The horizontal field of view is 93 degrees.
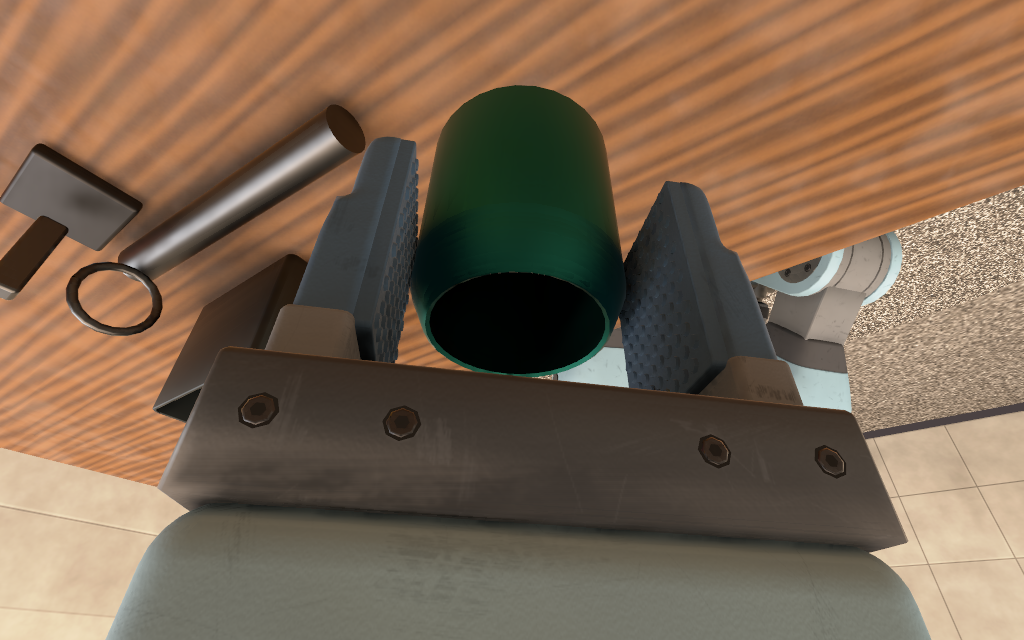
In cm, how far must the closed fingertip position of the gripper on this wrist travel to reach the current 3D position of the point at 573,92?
16.8

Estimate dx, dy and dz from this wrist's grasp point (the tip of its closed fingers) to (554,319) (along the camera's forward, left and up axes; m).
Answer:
(0.035, -0.010, -0.026)

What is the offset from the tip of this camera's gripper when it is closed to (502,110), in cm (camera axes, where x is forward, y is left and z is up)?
(1.2, 0.7, 3.4)

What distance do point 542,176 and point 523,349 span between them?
5.9cm

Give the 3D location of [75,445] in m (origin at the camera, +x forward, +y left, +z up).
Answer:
(0.711, 0.641, -0.184)

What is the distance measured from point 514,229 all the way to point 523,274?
67mm

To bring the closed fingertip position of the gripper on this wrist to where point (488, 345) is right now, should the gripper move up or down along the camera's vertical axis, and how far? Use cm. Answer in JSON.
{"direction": "down", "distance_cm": 3.5}

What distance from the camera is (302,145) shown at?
0.869ft

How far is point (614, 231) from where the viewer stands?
0.430 ft

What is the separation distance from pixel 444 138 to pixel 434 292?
6.0 centimetres

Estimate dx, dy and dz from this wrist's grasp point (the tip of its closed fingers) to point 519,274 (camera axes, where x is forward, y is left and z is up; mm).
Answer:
(50, 2, -10)

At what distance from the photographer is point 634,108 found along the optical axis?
26.9 centimetres

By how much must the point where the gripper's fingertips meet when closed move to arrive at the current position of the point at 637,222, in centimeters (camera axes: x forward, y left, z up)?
(20.8, -8.2, 4.1)

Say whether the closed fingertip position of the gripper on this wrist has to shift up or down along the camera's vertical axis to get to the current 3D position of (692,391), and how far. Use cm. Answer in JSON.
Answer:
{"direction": "down", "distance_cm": 4.1}

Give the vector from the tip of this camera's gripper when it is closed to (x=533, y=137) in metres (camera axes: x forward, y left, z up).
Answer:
(0.003, -0.001, 0.023)

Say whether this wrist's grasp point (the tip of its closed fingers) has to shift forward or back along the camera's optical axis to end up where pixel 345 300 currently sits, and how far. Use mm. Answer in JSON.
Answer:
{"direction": "back", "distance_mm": 48}

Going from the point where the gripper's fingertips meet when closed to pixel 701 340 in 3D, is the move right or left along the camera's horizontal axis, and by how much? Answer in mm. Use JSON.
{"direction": "right", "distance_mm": 31}

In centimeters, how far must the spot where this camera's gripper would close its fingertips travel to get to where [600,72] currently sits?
16.7

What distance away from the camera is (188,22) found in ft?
0.78

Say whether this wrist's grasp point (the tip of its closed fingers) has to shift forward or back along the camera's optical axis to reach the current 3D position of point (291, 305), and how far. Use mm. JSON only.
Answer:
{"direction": "back", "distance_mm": 52}
